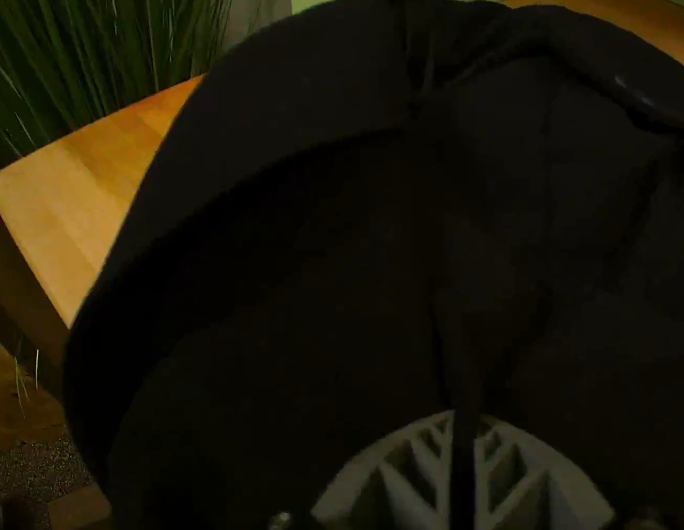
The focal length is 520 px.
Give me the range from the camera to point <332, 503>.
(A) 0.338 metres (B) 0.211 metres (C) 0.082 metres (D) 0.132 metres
(C)
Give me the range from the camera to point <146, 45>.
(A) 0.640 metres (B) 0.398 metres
(A)
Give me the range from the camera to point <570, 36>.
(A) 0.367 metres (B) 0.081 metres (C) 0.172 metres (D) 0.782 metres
(C)
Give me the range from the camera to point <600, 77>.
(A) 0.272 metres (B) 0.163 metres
(B)
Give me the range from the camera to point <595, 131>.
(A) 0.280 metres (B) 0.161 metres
(B)
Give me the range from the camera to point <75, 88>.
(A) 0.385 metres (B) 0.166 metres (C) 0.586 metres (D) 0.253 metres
(C)
